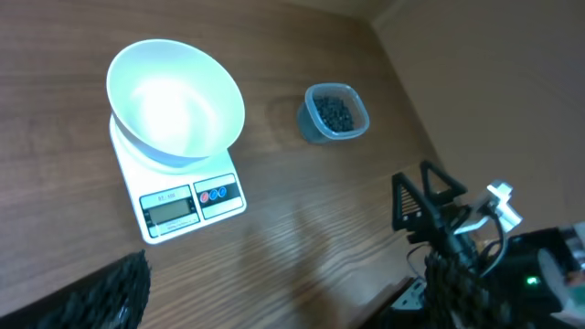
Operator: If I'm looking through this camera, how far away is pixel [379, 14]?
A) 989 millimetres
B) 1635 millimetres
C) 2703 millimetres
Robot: A
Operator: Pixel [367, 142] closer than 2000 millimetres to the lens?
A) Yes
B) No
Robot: A
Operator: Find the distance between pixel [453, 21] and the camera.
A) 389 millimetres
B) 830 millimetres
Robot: B
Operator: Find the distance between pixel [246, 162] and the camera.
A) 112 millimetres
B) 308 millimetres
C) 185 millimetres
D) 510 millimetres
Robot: D
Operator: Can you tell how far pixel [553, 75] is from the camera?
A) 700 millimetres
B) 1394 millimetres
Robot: A
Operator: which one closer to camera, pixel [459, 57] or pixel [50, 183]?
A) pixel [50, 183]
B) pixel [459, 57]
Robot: A
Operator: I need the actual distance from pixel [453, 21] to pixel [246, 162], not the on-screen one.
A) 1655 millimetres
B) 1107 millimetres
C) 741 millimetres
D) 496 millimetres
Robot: C
